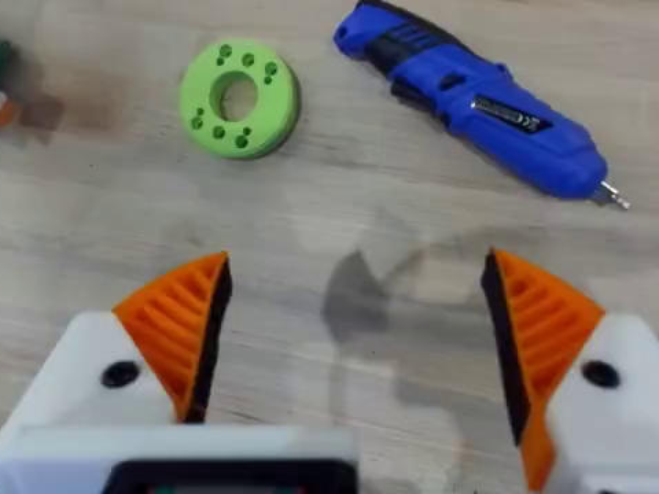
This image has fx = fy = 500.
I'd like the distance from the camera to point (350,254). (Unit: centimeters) 37.6 centimeters
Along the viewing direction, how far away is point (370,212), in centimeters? 37.3 centimeters
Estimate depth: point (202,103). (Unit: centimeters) 37.7 centimeters
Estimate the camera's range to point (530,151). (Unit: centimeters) 31.0 centimeters
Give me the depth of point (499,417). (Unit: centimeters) 35.4 centimeters
